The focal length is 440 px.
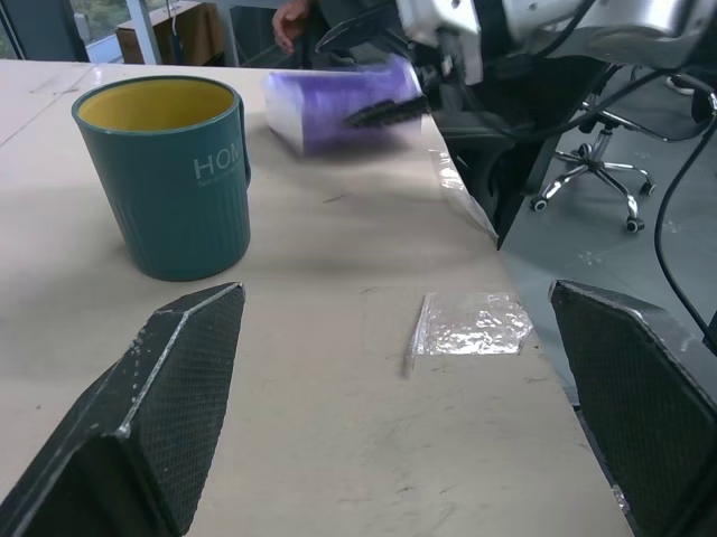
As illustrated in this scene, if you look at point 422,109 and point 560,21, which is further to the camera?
point 422,109

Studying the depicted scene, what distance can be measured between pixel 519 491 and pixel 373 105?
307 mm

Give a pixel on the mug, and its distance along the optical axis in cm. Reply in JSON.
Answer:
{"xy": [170, 175], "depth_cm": 22.4}

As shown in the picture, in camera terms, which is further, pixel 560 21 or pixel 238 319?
pixel 560 21

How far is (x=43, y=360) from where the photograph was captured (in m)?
0.211

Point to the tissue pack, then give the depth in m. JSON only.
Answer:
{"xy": [342, 105], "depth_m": 0.371}

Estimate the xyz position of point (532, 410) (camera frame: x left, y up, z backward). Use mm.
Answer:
(-80, -64, -202)

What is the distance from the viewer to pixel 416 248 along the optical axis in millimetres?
291

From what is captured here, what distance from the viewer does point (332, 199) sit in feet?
1.087

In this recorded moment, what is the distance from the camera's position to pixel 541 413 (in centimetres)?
20.0

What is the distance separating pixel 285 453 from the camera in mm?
181

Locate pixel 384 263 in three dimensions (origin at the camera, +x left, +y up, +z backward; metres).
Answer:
(-0.016, 0.004, -0.278)

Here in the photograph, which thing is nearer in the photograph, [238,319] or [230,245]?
[238,319]

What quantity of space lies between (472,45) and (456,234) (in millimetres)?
122

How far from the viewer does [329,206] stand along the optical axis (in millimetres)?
325

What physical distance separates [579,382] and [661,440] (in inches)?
0.95

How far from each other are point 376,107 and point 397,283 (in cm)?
17.9

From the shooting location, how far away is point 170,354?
67mm

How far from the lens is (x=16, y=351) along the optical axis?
0.701 ft
